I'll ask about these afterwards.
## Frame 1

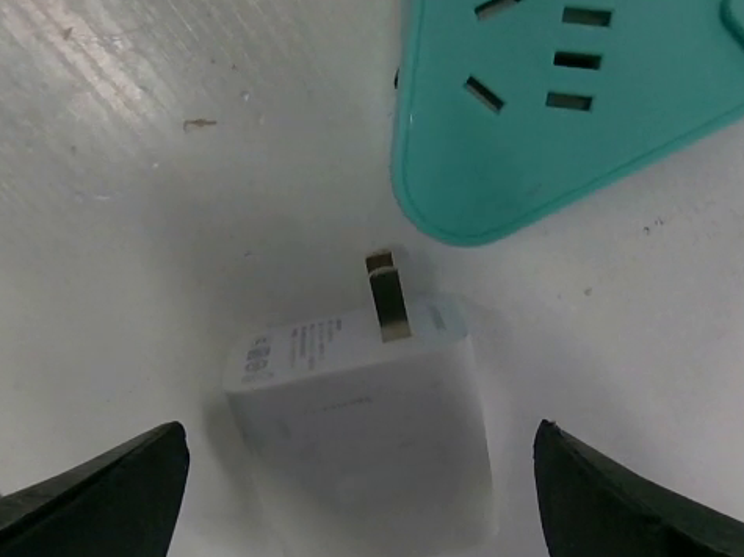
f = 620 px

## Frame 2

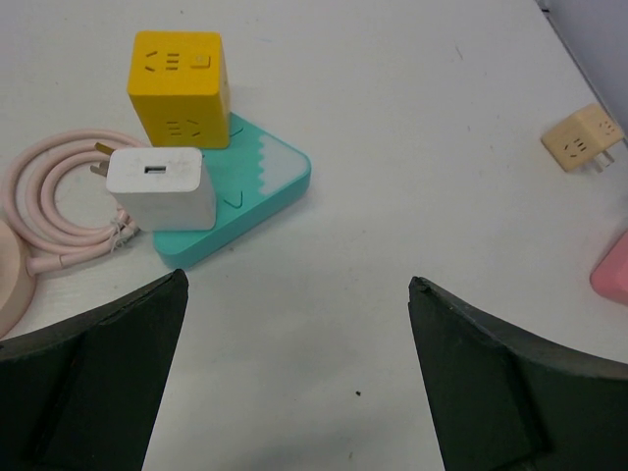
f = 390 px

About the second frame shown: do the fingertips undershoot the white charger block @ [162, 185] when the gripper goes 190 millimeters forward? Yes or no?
no

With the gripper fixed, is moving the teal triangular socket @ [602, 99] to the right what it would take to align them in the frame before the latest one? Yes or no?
no

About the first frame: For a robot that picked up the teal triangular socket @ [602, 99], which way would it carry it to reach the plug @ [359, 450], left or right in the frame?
left

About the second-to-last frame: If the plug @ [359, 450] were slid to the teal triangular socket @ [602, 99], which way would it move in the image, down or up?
up

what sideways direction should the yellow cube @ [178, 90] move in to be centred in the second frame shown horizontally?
right

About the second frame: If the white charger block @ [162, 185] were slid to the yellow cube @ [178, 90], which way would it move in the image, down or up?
up

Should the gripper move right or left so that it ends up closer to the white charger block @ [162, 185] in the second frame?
left

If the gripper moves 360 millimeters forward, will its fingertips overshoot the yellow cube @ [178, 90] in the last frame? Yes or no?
yes

